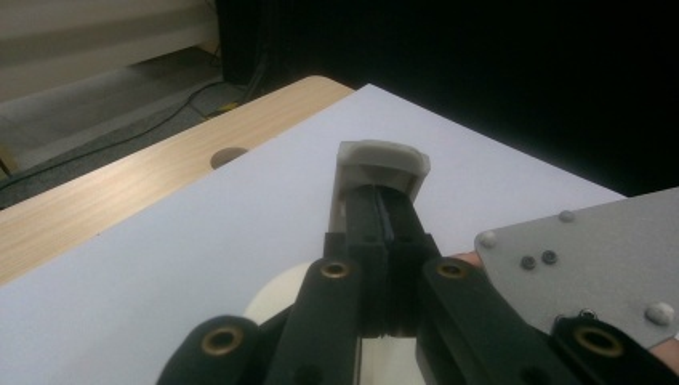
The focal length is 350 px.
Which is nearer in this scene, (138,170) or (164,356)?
(164,356)

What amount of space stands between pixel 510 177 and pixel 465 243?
13.3 centimetres

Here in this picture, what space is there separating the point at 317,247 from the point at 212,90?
1641 mm

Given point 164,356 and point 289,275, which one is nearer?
point 289,275

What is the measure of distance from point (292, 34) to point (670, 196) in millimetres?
1245

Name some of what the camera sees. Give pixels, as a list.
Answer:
- small pale cap (381, 166)

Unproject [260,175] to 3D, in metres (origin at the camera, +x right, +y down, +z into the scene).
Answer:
(-0.079, -0.017, 0.354)

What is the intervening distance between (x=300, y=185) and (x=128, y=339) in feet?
0.624

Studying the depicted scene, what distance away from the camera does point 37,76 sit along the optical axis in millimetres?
1126

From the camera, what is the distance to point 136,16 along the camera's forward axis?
1297 mm

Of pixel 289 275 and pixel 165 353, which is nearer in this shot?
pixel 289 275

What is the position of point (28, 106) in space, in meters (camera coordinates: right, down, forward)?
(-1.307, -0.359, 1.450)

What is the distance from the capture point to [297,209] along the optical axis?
12.81 inches

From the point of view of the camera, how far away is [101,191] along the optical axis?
0.340m

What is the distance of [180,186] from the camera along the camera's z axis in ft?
1.177

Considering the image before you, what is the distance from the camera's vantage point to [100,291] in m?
0.245

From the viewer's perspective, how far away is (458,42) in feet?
2.283

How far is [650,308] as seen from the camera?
0.312 ft
